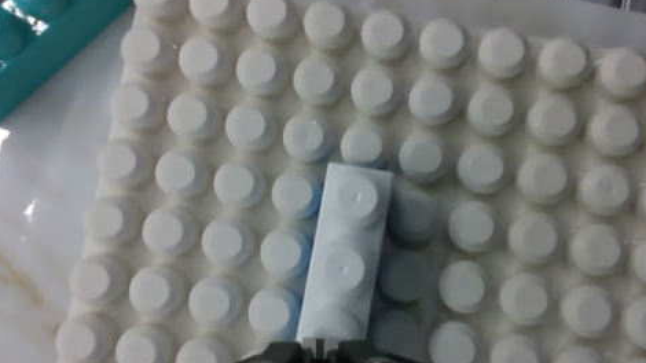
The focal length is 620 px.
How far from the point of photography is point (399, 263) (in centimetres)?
32.3

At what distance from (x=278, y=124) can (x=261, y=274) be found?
81mm

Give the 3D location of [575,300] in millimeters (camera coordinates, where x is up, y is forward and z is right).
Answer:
(-61, 317, 129)

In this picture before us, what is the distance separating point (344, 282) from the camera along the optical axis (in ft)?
0.869

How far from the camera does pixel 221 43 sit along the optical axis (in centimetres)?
33.7

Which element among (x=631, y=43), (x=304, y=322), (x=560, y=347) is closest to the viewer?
(x=304, y=322)

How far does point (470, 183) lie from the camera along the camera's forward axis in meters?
0.324

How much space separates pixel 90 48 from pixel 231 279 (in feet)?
0.547

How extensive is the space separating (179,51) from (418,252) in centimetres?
17.0

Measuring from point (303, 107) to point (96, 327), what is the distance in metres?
0.156

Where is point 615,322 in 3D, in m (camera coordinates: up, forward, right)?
(-0.072, 0.319, 0.150)

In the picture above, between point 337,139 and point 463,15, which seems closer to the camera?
point 337,139

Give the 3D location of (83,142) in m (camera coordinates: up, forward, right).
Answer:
(0.023, 0.370, -0.142)

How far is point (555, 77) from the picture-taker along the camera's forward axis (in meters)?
0.325

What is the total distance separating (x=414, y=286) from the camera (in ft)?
1.054

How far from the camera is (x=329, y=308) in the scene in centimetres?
27.2

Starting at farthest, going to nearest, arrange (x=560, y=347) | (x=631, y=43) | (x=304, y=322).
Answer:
(x=631, y=43) → (x=560, y=347) → (x=304, y=322)

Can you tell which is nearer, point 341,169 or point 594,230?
point 341,169

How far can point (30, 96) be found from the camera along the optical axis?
374 mm

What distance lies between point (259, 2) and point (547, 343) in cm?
23.4

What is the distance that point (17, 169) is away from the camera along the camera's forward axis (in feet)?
1.214

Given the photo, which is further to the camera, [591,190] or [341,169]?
[591,190]

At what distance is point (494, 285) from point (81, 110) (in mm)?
256
